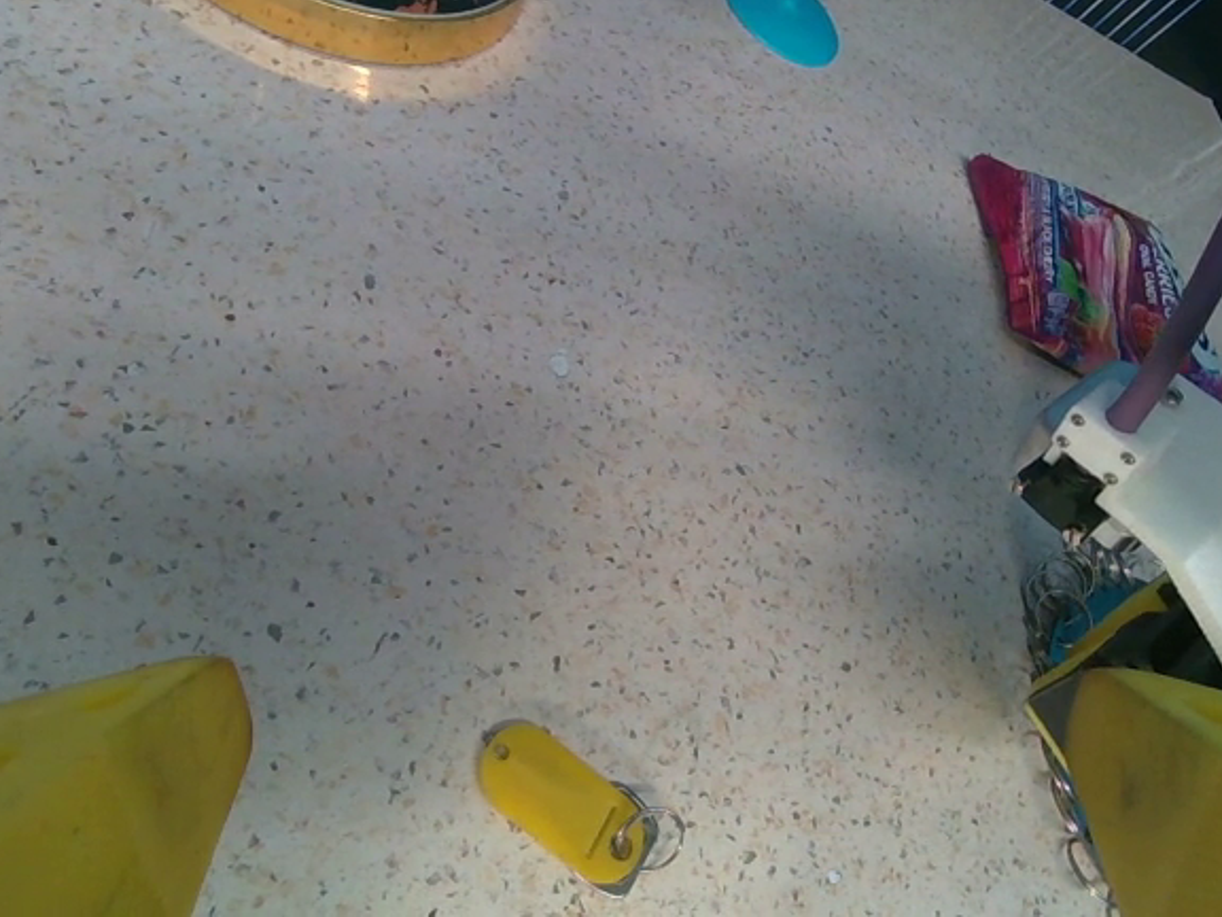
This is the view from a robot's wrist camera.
Which is nearer in depth, the yellow-headed key or the table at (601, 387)?
The yellow-headed key is nearer.
I need the width of the yellow-headed key. In cm, please.
The yellow-headed key: about 2.2 centimeters.
The length of the yellow-headed key is what (cm)?
Best guess, 5.3 centimeters.
